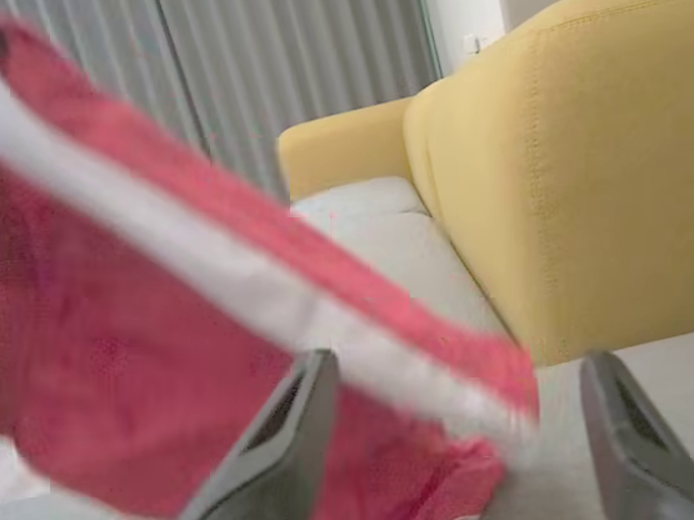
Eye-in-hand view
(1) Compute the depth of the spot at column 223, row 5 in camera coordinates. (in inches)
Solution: 147.2in.
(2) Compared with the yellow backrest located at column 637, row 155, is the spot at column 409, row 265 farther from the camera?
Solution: Yes.
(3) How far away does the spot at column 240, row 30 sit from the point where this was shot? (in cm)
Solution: 375.4cm.
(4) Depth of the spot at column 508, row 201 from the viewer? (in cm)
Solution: 64.5cm.
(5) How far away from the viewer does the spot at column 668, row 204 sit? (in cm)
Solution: 57.0cm.
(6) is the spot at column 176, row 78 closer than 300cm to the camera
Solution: No.
